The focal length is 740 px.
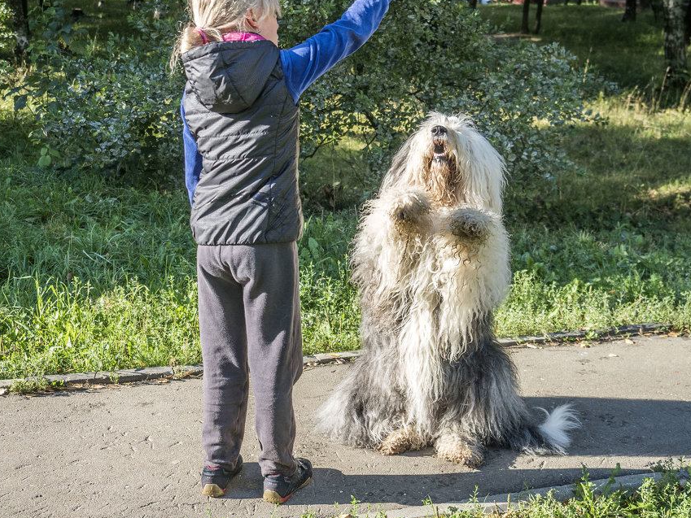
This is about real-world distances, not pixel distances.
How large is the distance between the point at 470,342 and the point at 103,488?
2.03m

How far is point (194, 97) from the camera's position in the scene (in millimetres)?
3299

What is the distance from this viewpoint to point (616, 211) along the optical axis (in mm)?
10593

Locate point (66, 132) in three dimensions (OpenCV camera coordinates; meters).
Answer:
(-3.06, -1.39, 8.12)

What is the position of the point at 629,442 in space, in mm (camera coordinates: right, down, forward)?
(1731, 1121, 4454)

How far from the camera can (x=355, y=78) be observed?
8.14 m

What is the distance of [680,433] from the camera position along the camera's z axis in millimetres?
4610

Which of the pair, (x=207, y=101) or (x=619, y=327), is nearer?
(x=207, y=101)

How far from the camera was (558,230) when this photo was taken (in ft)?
31.3

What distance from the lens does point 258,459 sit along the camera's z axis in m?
3.88

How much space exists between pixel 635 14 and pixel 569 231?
71.4 feet

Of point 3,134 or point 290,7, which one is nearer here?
point 290,7

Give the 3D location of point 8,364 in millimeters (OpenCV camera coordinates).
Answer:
(-2269, 713, 5002)

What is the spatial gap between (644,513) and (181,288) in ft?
13.4

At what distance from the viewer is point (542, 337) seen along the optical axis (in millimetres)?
6160

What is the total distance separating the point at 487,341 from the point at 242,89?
191cm

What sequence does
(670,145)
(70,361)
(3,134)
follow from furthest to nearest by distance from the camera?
(670,145) > (3,134) > (70,361)

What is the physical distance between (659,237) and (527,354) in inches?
185

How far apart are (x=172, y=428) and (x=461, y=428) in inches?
68.1

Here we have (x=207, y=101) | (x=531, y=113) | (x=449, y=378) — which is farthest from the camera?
(x=531, y=113)

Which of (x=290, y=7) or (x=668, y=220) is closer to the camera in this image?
(x=290, y=7)

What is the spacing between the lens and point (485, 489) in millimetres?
3841

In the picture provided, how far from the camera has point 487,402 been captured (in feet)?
13.1
